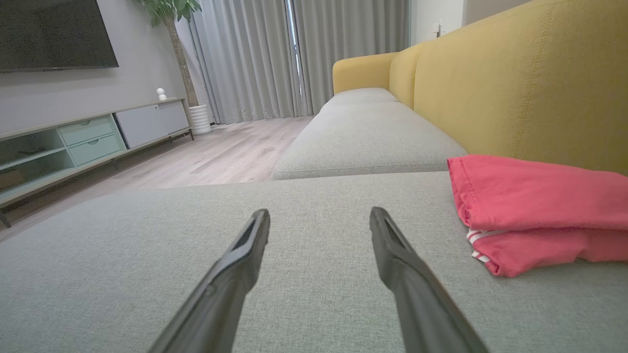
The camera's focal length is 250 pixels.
[request] Can the camera see the garment right now? (yes/no)
[reply] Yes.
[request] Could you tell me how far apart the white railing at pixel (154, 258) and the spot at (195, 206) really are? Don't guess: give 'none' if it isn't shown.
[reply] none
